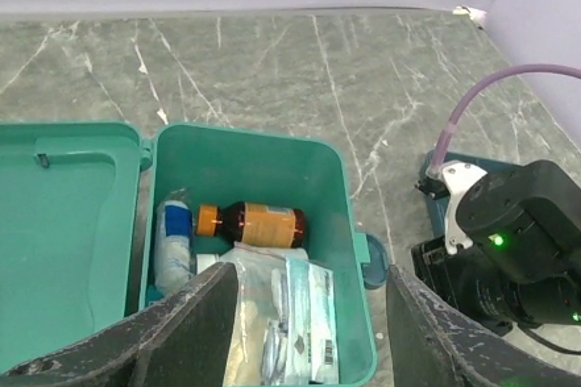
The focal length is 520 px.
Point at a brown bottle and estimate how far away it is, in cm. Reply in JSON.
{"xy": [250, 224], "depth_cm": 47.7}
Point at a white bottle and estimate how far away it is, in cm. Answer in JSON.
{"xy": [171, 241], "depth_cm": 43.6}
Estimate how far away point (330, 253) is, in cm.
44.7
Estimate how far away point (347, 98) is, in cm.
69.2
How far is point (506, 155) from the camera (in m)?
0.737
